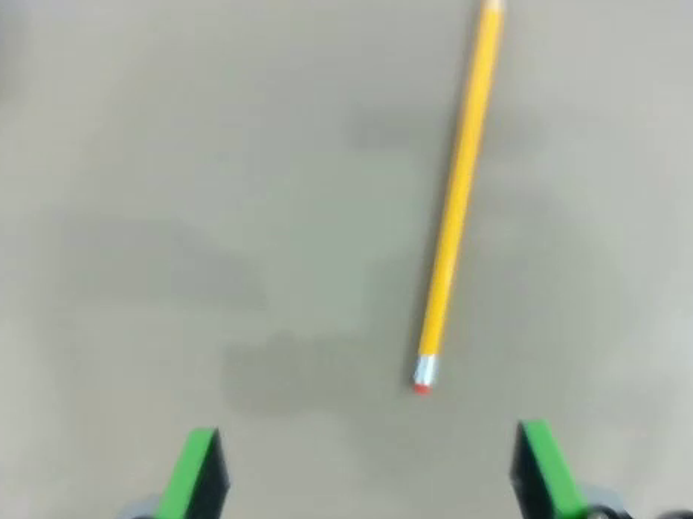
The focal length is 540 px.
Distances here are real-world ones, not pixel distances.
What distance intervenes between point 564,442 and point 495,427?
40 millimetres

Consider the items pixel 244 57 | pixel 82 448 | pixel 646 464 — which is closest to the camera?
pixel 244 57

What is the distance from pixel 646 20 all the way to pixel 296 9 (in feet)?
0.533

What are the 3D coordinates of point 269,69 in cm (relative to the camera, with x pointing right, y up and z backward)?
(-3.1, 7.7, -20.8)

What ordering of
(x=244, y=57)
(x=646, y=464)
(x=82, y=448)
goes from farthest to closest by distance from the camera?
1. (x=646, y=464)
2. (x=82, y=448)
3. (x=244, y=57)

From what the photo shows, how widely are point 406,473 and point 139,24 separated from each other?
0.233 m

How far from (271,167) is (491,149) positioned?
91mm

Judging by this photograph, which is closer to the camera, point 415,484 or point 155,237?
point 155,237

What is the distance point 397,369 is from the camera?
0.230 m

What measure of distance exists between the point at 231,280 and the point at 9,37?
0.503 ft

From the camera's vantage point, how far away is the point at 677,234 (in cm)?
22.8

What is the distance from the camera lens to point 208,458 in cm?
12.4

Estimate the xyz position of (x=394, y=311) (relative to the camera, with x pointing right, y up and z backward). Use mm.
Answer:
(20, -22, -225)

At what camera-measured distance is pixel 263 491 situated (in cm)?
23.5

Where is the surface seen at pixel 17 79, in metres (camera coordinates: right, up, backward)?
(-0.146, 0.081, -0.200)

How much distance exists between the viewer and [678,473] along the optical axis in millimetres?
251

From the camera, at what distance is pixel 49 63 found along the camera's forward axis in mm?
200

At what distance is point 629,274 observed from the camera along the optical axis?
22.9 centimetres

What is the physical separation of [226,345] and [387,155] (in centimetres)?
10.4

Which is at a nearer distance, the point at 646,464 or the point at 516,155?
the point at 516,155

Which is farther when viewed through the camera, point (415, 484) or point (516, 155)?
point (415, 484)

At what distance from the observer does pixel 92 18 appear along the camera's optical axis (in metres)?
0.199

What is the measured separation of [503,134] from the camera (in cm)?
21.7
